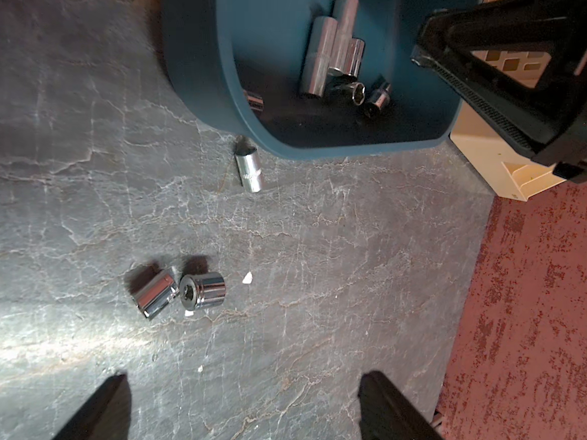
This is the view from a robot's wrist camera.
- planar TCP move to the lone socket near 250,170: 0.4 cm to the right and 0.8 cm up
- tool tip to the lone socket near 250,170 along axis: 13.1 cm
